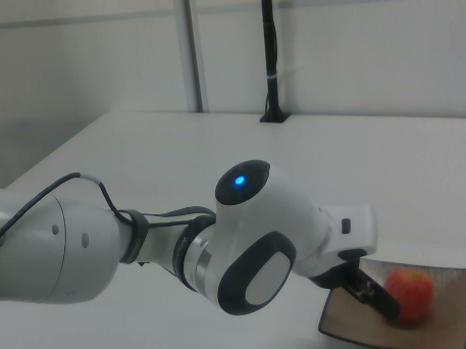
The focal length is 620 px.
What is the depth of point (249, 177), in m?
0.704
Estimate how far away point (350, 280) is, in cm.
82.3
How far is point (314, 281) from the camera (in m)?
0.830
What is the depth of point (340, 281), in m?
0.819
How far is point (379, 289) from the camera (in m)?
0.808
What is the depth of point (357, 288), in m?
0.832
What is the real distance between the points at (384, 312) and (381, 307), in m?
0.011
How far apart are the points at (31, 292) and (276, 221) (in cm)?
29.8
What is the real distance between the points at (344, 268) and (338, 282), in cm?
2.3
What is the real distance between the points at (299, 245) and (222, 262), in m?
0.105
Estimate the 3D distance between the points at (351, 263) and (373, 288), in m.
0.043
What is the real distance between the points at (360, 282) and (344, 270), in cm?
4.2
